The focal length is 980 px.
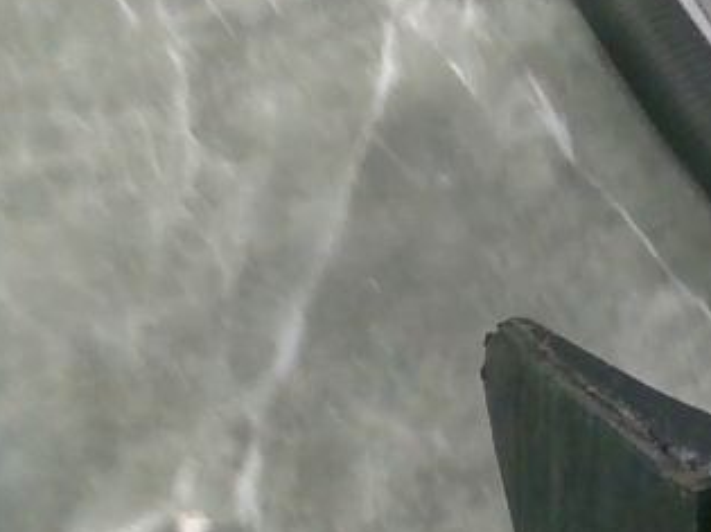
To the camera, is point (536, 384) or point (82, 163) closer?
point (536, 384)

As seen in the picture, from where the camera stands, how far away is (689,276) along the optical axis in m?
0.289

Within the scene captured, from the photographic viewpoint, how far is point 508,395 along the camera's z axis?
142 mm

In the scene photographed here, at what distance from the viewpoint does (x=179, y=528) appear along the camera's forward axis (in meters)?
0.243

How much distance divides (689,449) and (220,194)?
0.202 meters

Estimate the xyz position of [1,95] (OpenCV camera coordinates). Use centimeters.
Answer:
(-10.8, -5.2, 28.6)

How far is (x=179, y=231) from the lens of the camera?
10.81 inches

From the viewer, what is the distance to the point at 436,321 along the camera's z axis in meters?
0.274

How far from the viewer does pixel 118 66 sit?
11.60 inches

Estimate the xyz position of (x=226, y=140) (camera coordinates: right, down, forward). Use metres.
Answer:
(-0.039, -0.037, 0.289)

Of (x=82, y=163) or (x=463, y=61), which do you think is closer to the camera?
(x=82, y=163)

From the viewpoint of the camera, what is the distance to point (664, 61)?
292 millimetres

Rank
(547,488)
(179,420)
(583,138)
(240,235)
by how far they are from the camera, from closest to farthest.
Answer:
(547,488)
(179,420)
(240,235)
(583,138)

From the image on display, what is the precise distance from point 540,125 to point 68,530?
0.179m

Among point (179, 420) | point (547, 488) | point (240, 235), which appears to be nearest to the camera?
point (547, 488)

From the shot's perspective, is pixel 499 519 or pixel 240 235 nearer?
pixel 499 519

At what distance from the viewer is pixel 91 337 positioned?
0.259 metres

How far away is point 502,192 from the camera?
0.958ft

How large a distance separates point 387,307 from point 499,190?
5.1cm

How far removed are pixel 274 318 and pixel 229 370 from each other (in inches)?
0.75

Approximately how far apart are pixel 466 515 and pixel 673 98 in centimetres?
13.2

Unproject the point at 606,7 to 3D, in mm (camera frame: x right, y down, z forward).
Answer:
(75, -79, 303)
